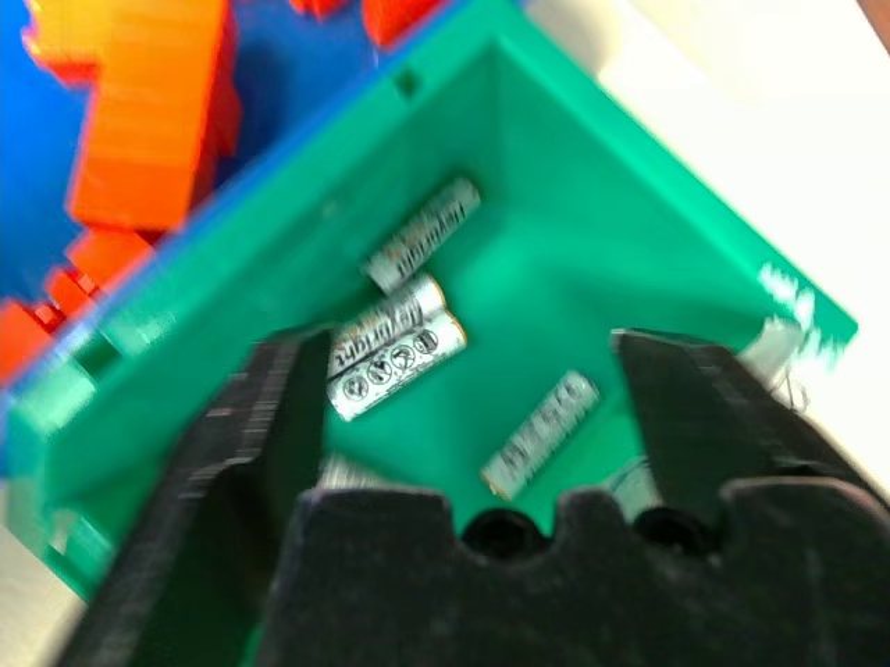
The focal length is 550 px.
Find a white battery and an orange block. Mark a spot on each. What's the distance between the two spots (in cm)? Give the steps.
White battery: pixel (570, 402), depth ≈ 19.5 cm
Orange block: pixel (106, 256), depth ≈ 16.2 cm
Offset in the image plane ≈ 15.4 cm
Depth offset = 19.5 − 16.2 = 3.3 cm
Total distance = √(offset in the image plane² + depth offset²) = √(15.4² + 3.3²) = 15.7 cm
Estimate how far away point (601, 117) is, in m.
0.124
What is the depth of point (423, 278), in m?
0.198
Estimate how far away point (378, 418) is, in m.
0.196
